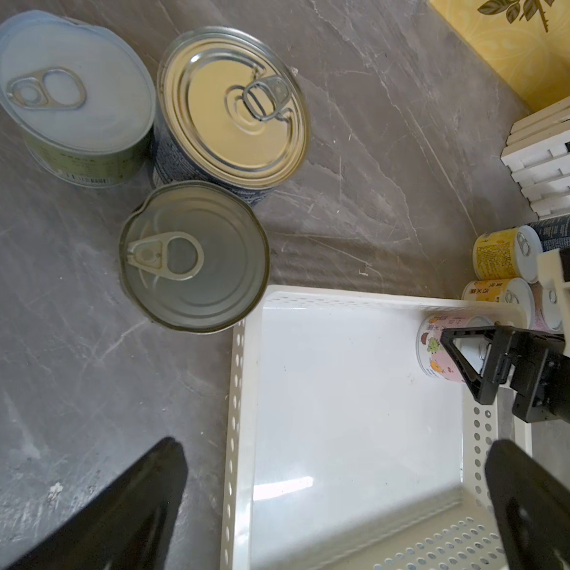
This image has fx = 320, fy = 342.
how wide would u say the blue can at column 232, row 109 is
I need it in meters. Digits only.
0.084
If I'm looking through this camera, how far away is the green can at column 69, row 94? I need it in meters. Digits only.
0.177
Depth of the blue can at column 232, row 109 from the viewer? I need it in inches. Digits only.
7.1
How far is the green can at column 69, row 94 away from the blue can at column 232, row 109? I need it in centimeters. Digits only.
9.1
